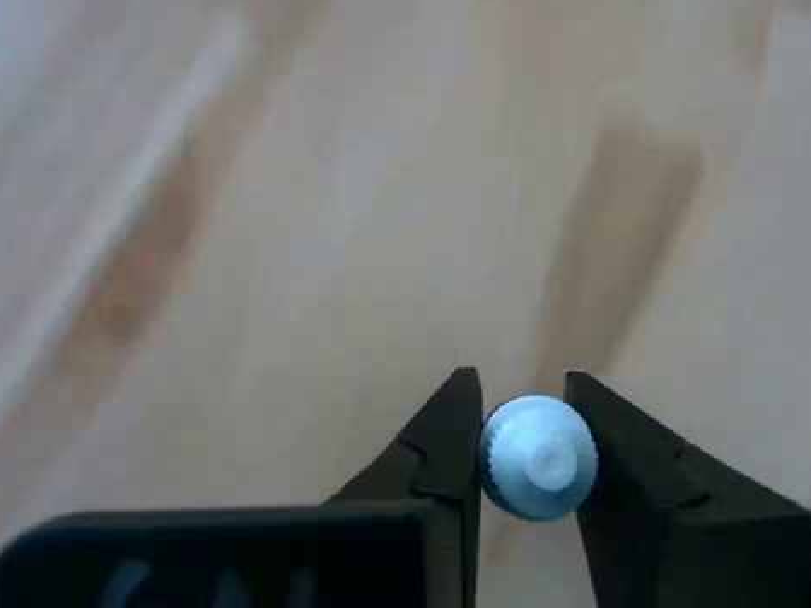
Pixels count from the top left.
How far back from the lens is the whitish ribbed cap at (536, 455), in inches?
Approximately 2.8 inches
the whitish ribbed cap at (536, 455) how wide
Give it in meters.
Approximately 0.016 meters
